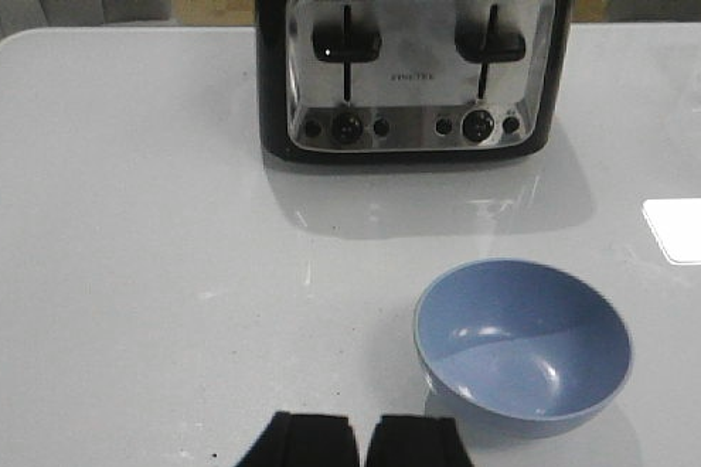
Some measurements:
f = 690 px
Q: What's the blue bowl near (523, 347)'s width?
1. 66 millimeters 2. 131 millimeters 3. 33 millimeters 4. 261 millimeters
A: 2.
Q: How far away from the viewer does the blue bowl near (523, 347) sit?
1. 282 millimeters 2. 482 millimeters
A: 2.
